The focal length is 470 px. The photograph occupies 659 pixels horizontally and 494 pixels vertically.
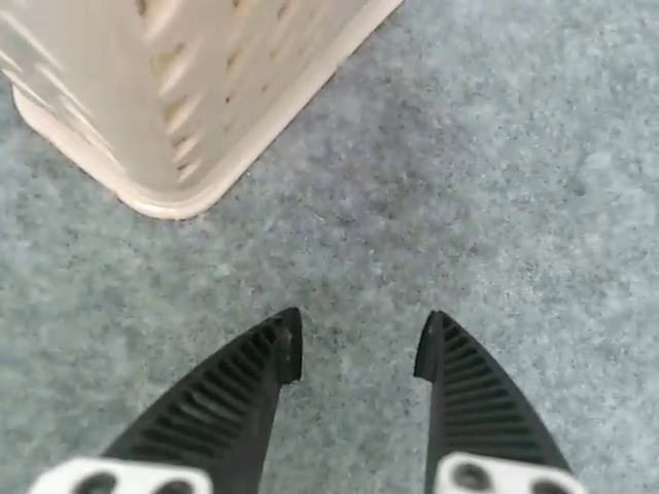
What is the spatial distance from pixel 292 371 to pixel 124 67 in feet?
0.262

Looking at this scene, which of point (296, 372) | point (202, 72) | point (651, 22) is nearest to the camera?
point (202, 72)

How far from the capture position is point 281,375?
11.5 centimetres

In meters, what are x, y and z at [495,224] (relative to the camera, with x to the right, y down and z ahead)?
(0.062, -0.007, 0.171)

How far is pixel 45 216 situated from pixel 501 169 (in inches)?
6.10

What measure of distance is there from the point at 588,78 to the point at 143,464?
0.210 meters

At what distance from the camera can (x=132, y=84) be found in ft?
0.251

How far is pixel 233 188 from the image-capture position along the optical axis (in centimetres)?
15.2

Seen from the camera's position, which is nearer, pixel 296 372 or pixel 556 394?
pixel 296 372

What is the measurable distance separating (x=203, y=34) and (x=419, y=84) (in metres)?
0.114

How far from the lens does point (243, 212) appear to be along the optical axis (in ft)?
0.497

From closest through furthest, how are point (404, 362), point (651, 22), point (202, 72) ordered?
point (202, 72) < point (404, 362) < point (651, 22)

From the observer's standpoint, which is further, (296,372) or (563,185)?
(563,185)

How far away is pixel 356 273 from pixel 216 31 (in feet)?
0.302

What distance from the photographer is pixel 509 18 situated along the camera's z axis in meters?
0.192

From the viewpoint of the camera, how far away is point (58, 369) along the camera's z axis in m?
0.131

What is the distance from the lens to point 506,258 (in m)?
0.169

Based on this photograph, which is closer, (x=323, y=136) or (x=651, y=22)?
(x=323, y=136)

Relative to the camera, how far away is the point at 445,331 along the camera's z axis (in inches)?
4.72

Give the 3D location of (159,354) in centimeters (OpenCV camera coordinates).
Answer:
(-4.9, 3.2, 13.8)

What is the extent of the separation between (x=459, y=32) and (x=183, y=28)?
0.144m

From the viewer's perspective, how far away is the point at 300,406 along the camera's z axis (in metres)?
0.144

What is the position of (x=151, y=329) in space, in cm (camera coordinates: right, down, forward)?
(-5.1, 2.5, 13.9)
